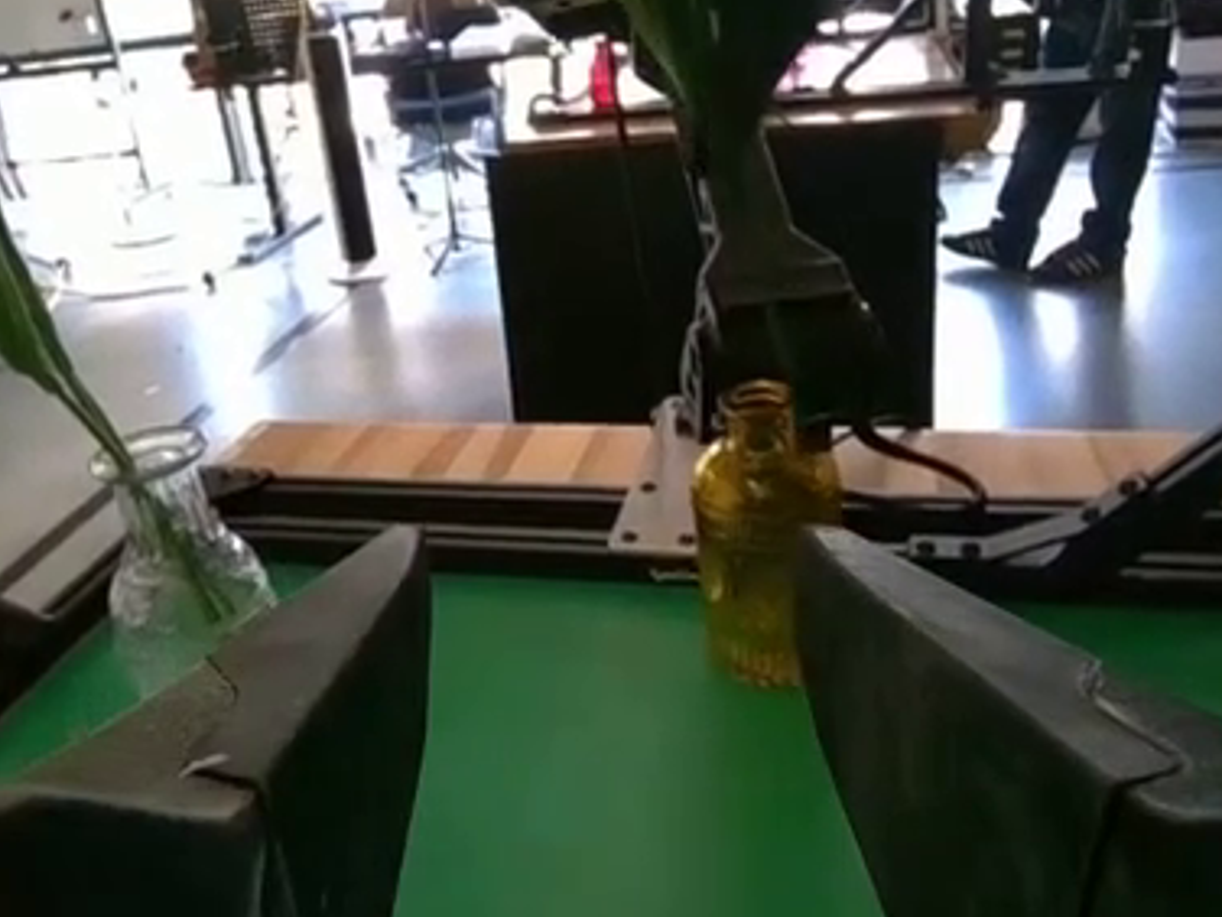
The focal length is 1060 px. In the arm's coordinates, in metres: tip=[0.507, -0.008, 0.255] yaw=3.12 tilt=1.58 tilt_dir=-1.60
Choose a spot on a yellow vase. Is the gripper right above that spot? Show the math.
Yellow vase: pixel (768, 489)
Spot straight below the gripper: below the picture
Error right in the picture ≈ 0.082 m
Error up in the picture ≈ 0.310 m
Picture right, in the arm's axes = (cos(yaw), sin(yaw)) = (cos(3.12), sin(3.12)) = (-1.000, 0.022)
Picture up, in the arm's axes = (-sin(yaw), cos(yaw)) = (-0.022, -1.000)
Move = error right × picture right + error up × picture up = 0.082 × (-1.000, 0.022) + 0.310 × (-0.022, -1.000) = (-0.089, -0.308) m
Target = tip + move = (0.507, -0.008) + (-0.089, -0.308) = (0.418, -0.316) m
Distance to move = √((-0.089)² + (-0.308)²) = 0.321 m
Lined up (within 0.02 m)? 0.321 ≥ 0.02, so no
